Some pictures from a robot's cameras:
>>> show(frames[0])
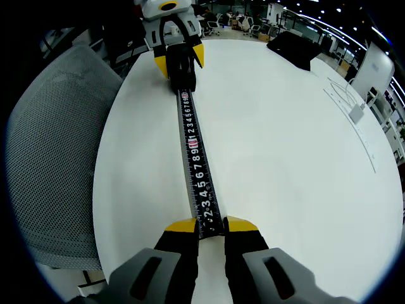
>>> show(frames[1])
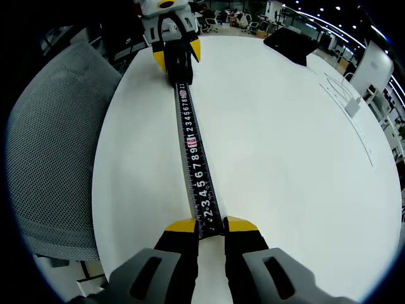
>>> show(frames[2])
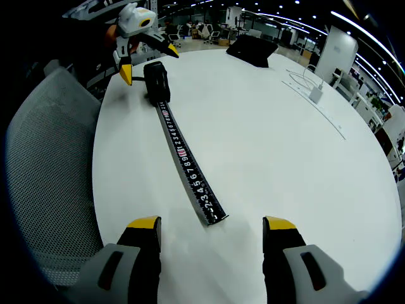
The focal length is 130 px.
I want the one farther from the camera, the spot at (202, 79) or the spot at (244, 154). spot at (202, 79)
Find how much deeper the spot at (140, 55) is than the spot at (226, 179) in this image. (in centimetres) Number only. 55.3
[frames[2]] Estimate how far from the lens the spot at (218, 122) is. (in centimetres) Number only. 23.0
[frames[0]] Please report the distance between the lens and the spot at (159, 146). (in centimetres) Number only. 16.8
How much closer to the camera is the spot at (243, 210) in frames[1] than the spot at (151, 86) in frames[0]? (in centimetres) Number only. 11.8
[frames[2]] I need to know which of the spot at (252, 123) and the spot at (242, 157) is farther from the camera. spot at (252, 123)
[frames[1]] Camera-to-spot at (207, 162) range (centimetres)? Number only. 15.4
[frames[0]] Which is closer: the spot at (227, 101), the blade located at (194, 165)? blade located at (194, 165)
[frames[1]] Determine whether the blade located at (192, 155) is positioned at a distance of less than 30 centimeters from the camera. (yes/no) yes
